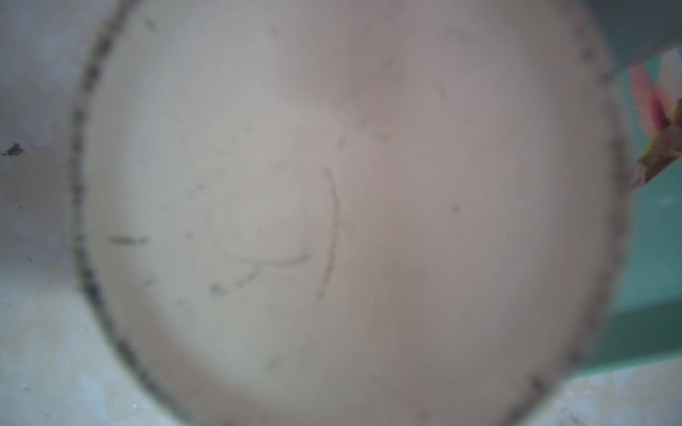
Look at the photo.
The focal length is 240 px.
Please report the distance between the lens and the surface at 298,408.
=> 95mm
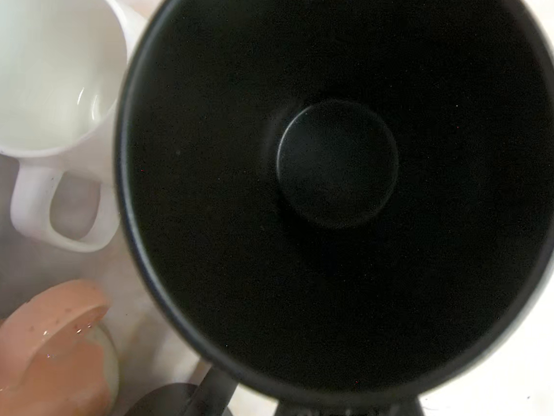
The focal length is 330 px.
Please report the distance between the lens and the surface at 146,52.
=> 64mm
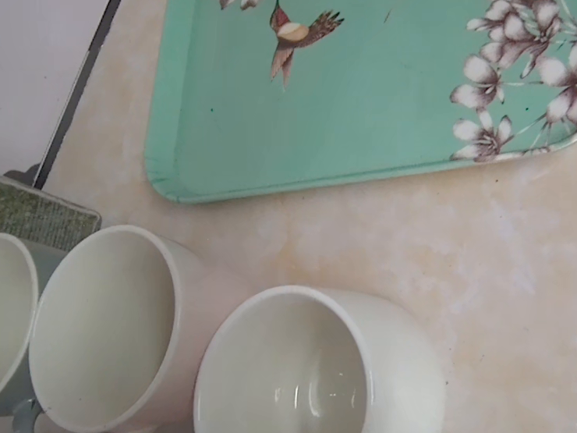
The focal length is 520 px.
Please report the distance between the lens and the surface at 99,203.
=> 425mm
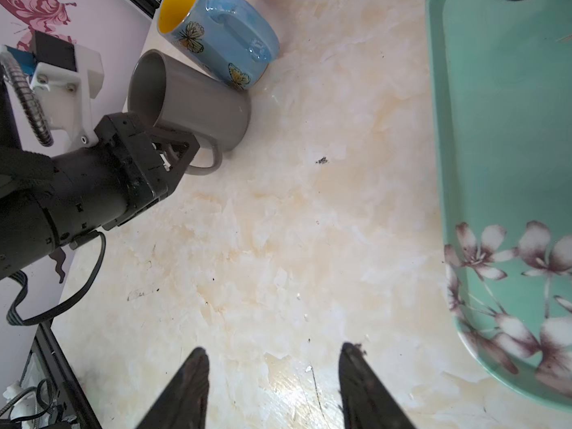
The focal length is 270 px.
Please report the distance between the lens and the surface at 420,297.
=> 209mm
